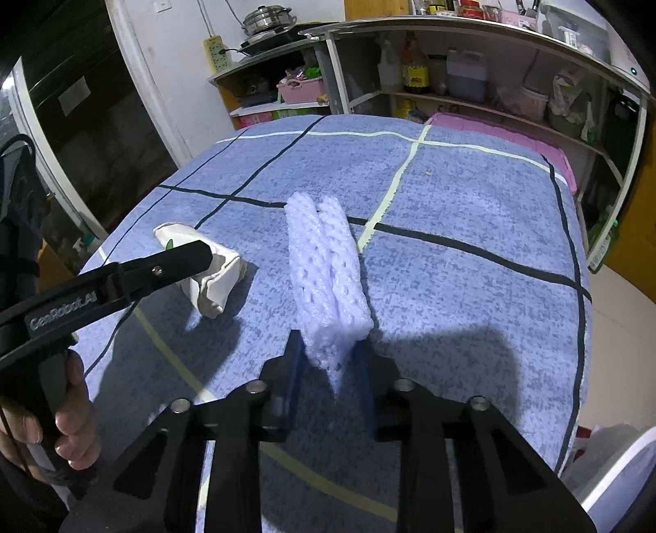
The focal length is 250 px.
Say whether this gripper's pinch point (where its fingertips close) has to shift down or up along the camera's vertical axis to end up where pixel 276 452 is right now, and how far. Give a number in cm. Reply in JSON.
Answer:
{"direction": "down", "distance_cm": 4.9}

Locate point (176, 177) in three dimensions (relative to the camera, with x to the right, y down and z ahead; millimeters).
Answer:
(-263, -173, 361)

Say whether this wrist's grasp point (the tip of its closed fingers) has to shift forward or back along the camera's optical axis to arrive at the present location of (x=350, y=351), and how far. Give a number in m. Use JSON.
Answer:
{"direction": "back", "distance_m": 0.020}

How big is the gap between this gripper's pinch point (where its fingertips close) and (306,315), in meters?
0.03

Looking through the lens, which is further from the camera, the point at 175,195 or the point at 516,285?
the point at 175,195

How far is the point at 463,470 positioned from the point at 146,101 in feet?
4.99

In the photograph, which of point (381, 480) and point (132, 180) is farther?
point (132, 180)

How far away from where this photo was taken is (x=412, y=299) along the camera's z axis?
0.437ft

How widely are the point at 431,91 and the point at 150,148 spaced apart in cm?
296.6

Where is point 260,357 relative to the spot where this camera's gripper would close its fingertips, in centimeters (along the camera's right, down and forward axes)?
(-3.8, 0.9, 0.5)

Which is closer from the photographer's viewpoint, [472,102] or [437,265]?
[437,265]

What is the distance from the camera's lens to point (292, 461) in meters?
0.10

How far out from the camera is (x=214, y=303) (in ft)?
0.47

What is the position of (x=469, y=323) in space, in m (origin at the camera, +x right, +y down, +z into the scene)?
(0.075, 0.025, 0.116)

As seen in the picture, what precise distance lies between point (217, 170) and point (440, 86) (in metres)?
0.95

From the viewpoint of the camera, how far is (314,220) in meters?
0.15

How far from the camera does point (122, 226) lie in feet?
1.02

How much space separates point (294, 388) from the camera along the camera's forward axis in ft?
0.26

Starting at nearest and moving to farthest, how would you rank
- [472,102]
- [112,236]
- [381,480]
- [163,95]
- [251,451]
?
1. [251,451]
2. [381,480]
3. [112,236]
4. [472,102]
5. [163,95]

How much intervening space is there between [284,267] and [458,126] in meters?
0.87

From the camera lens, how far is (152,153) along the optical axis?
2211mm

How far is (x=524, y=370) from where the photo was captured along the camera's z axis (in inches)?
3.58

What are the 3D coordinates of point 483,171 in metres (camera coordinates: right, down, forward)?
(0.146, -0.098, 0.188)

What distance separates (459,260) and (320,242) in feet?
0.28

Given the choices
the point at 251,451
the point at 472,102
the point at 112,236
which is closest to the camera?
the point at 251,451

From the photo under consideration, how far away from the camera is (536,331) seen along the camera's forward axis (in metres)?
0.10

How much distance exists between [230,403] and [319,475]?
6.2cm
